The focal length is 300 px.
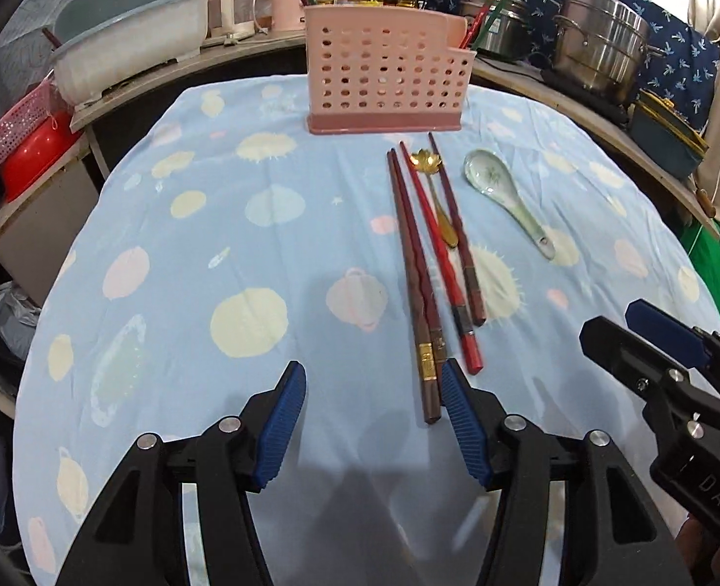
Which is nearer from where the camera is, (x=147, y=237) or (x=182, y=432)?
(x=182, y=432)

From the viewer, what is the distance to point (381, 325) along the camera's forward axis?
16.1cm

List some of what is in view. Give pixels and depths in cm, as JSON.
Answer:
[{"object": "pale green ceramic soup spoon", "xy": [504, 198], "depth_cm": 23.5}, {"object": "small gold flower-bowl spoon", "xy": [433, 183], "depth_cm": 24.3}, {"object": "pink perforated plastic utensil holder", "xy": [389, 73], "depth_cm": 24.5}]

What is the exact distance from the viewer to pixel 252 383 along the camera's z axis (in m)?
0.138

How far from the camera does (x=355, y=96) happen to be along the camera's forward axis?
264 mm

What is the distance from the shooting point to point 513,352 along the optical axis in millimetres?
152

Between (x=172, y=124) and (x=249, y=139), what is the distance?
15.8 centimetres

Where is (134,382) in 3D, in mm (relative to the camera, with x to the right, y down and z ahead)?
(-127, 50, 129)

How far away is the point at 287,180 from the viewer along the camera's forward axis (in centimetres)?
23.7

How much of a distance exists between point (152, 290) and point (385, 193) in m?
0.188

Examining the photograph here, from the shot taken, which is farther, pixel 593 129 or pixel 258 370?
pixel 593 129

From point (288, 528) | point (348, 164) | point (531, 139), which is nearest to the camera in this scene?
point (288, 528)

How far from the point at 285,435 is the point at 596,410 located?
0.554ft

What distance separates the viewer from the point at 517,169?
0.878ft

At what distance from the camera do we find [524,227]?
0.709ft

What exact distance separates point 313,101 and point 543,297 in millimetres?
282

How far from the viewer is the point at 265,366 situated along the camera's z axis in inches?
5.66

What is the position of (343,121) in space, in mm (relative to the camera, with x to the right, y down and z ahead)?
(-20, -183, 286)
